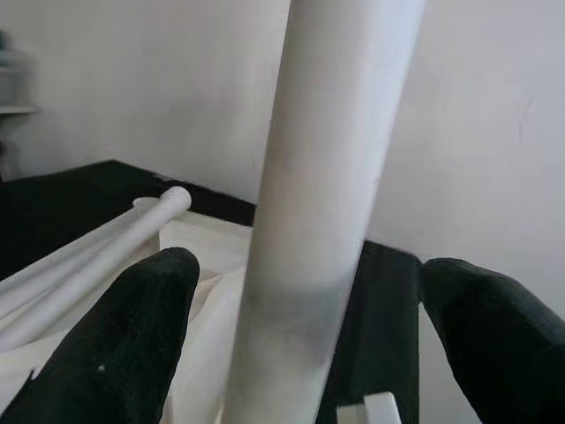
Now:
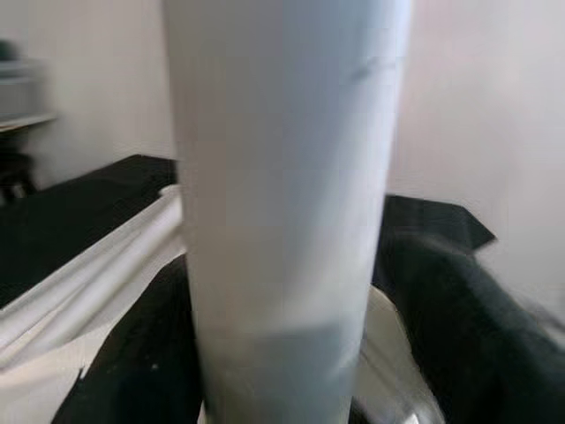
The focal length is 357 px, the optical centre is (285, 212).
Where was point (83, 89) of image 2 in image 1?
[68, 89]
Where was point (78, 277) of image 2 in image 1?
[47, 276]
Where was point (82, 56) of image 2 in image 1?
[73, 58]
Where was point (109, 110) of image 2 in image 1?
[92, 114]
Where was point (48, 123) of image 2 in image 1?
[26, 115]
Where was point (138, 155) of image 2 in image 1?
[113, 160]
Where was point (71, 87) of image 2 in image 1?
[55, 86]
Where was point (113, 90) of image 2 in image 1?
[99, 95]
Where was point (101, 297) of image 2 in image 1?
[70, 297]
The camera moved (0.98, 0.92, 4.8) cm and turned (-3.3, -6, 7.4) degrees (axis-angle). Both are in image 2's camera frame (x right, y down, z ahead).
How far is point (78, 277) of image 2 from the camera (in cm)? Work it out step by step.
Same point in image 1: (47, 276)
Lens distortion: small
With the camera's turn undone = (47, 276) rotated by (3.3, 6, -7.4) degrees = (108, 278)
Shift in x = 108 - 78 = 30 px
Pixels from centre = 108 - 285 = -177 px
Depth = (focal length · move right - pixels from centre · move ahead) / shift = (357 · 0.98 - (-177) · 4.8) / 30 = (349.86 - (-849.6)) / 30 = 1199.46 / 30 = 40.0 cm
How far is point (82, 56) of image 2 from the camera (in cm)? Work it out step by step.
Same point in image 1: (73, 58)
Lens distortion: small
With the camera's turn undone = (73, 58) rotated by (3.3, 6, -7.4) degrees = (98, 68)
Shift in x = 98 - 82 = 16 px
Pixels from centre = 98 - 285 = -187 px
Depth = (focal length · move right - pixels from centre · move ahead) / shift = (357 · 0.98 - (-187) · 4.8) / 16 = (349.86 - (-897.6)) / 16 = 1247.46 / 16 = 78.0 cm
